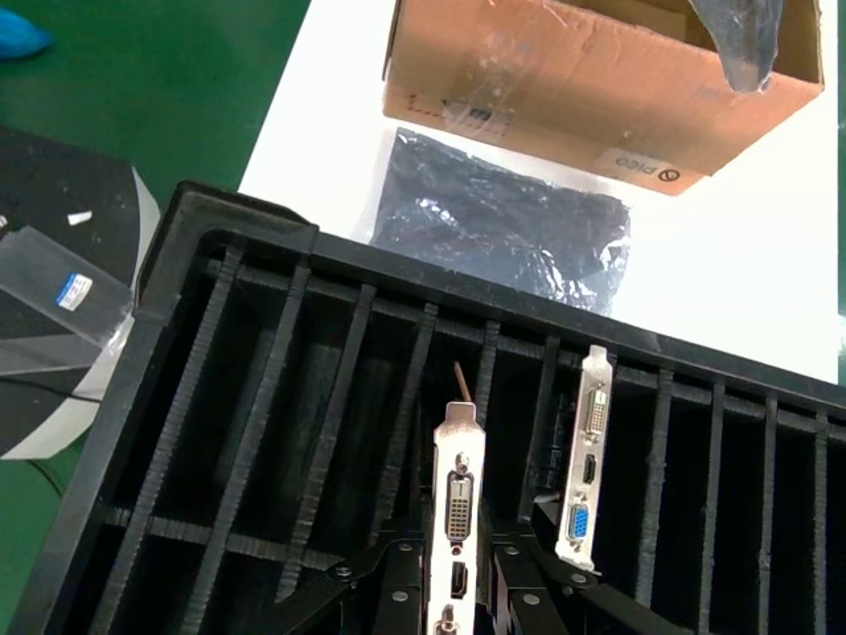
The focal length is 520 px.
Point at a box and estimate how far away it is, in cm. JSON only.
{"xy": [612, 89], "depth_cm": 39.9}
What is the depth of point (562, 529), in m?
0.274
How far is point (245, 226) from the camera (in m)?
0.261
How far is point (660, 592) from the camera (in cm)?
32.2
